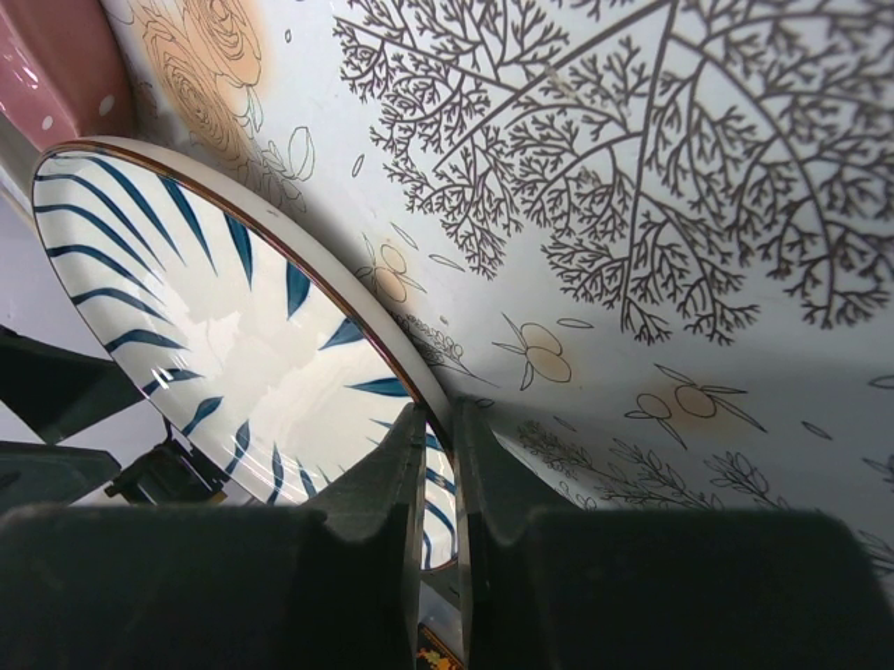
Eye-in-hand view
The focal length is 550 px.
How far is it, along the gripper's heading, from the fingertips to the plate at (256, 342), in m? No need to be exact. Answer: 0.05 m
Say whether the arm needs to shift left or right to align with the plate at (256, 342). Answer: left
